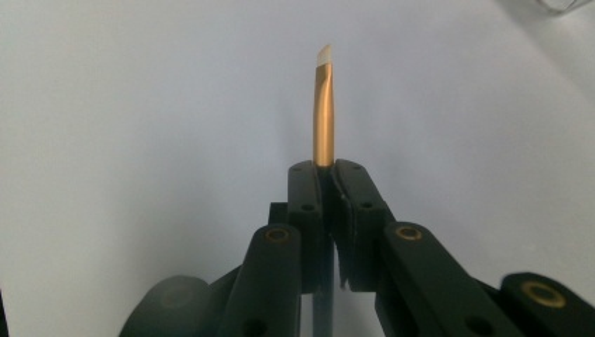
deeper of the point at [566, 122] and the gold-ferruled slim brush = The point at [566, 122]
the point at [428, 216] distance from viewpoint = 139 mm
